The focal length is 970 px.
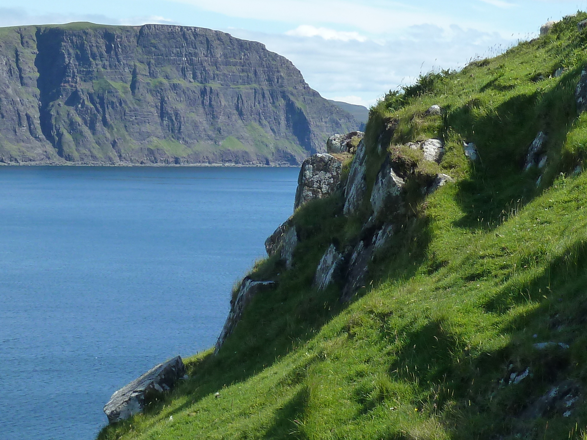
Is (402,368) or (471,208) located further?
(471,208)

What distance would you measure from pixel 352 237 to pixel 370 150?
4.37m

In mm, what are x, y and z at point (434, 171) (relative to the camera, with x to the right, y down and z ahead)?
(4177, -1444, 28999)

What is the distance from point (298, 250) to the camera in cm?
3575

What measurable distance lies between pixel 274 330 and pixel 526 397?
53.7 feet

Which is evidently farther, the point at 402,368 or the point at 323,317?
the point at 323,317

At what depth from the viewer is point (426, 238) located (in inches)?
1037

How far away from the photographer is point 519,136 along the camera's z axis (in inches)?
1173

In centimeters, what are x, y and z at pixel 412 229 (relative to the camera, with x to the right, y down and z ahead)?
(333, 26, 2759)

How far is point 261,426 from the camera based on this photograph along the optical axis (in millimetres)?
20410

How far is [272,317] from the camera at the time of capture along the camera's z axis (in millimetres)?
32770

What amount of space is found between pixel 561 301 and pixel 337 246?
15.1 meters

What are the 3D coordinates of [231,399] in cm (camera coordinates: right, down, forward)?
(-158, 456, 2506)

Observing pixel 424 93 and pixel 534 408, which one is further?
pixel 424 93

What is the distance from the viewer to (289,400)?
20.2m

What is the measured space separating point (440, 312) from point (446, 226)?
680cm

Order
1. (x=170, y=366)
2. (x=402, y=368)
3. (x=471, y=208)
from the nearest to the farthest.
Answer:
(x=402, y=368) → (x=471, y=208) → (x=170, y=366)

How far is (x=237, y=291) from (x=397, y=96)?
9.73 m

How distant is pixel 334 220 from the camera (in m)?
35.7

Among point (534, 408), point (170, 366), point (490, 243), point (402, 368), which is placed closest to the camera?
point (534, 408)

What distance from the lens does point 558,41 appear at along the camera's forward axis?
124 feet

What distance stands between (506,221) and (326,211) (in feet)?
43.4

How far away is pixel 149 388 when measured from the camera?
33.1 meters
